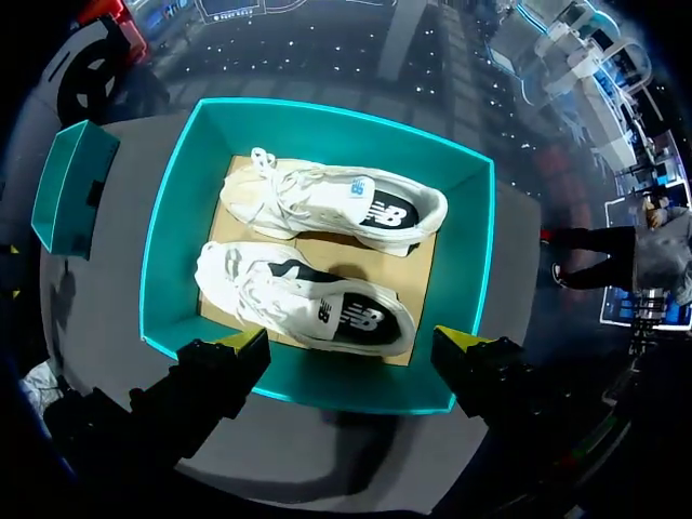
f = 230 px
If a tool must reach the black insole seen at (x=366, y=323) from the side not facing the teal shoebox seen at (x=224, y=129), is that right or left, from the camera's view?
right
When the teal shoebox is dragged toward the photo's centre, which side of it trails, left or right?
left
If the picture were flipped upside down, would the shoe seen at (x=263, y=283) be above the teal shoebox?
yes
